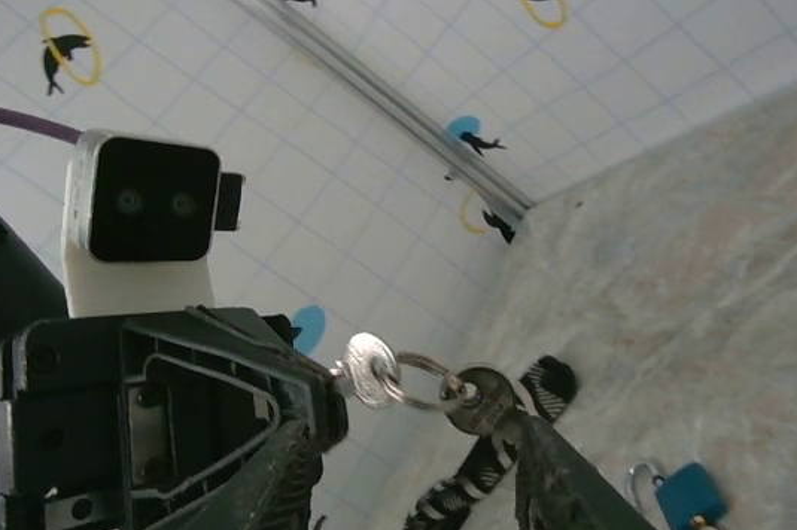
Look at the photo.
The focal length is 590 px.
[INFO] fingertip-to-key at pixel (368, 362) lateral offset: left 10 mm
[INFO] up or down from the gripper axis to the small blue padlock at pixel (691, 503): down
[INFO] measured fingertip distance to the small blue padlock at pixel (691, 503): 343 mm
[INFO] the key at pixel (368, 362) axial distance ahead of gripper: 37 mm
